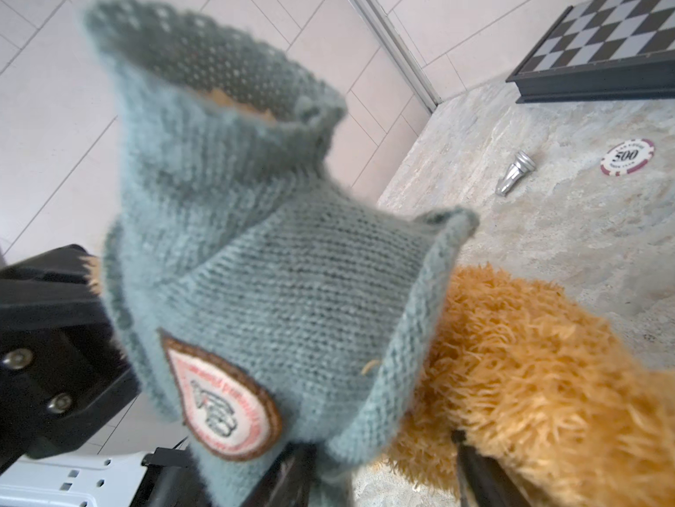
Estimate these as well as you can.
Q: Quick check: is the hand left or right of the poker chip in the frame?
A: left
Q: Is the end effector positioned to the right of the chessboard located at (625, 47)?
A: no
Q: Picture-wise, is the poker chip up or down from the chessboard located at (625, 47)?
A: down
